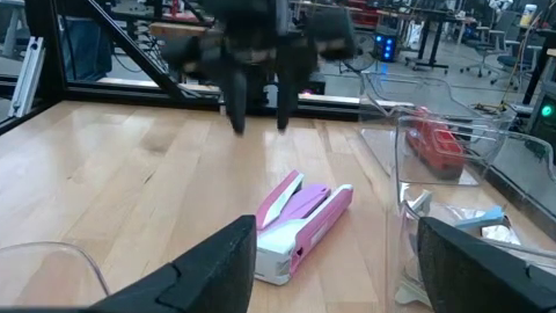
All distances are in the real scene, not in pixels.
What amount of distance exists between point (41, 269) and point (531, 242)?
19.13 inches

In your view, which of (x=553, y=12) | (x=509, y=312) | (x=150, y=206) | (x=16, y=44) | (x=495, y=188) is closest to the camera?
(x=509, y=312)

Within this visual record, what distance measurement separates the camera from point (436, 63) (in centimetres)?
437.0

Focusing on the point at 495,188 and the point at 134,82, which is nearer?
the point at 495,188

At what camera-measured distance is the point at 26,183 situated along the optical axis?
1.441 feet

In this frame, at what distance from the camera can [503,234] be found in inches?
14.49

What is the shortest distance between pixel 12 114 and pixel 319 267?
55.6 cm

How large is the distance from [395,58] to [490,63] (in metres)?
1.129

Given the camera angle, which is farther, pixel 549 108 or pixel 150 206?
pixel 549 108

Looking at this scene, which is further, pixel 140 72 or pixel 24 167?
pixel 140 72

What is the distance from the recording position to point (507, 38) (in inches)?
163.62

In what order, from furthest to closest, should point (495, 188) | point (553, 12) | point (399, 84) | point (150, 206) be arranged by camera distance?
1. point (553, 12)
2. point (399, 84)
3. point (495, 188)
4. point (150, 206)

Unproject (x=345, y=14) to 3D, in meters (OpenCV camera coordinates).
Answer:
(0.063, -0.132, 0.349)

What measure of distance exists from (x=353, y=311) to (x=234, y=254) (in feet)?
0.815

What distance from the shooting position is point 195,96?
728 millimetres

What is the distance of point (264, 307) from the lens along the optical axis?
294mm

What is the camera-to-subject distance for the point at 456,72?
4.375m

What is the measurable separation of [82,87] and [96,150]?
258mm

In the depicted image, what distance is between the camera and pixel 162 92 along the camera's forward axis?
738 millimetres

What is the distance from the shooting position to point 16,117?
2.004 feet

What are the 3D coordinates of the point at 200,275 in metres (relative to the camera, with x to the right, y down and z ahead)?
(-0.014, 0.022, 0.069)

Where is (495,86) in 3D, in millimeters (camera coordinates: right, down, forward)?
(2571, -831, 4274)

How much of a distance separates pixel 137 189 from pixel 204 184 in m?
0.076
